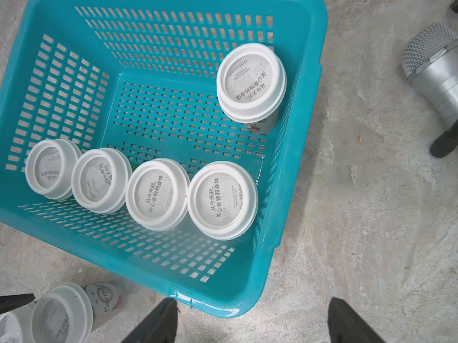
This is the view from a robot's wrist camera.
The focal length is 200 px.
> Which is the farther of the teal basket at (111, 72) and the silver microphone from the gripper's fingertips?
the teal basket
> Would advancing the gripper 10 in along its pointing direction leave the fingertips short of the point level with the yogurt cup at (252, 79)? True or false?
false
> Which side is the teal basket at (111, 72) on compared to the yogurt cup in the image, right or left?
left
